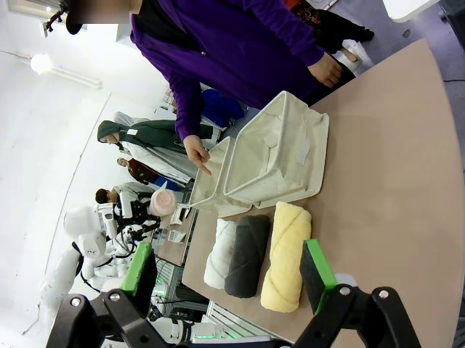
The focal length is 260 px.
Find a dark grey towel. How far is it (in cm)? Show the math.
Location: (252, 231)
Edge pixels: (238, 296), (256, 216)
Size in the image = √((256 − 238)² + (296 − 216)²) = 82 px
True size ≈ 20.9 cm
Distance = focal length × true size / size in the image = 260 × 20.9 / 82 = 66.3 cm
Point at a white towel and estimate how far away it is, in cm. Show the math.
Location: (216, 268)
Edge pixels: (212, 287), (227, 221)
Size in the image = √((227 − 212)² + (287 − 221)²) = 68 px
True size ≈ 20.6 cm
Distance = focal length × true size / size in the image = 260 × 20.6 / 68 = 78.8 cm
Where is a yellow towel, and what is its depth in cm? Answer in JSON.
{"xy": [293, 220], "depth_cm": 51.1}
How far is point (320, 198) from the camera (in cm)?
54.7
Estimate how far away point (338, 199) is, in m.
0.501
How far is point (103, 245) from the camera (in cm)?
74.7
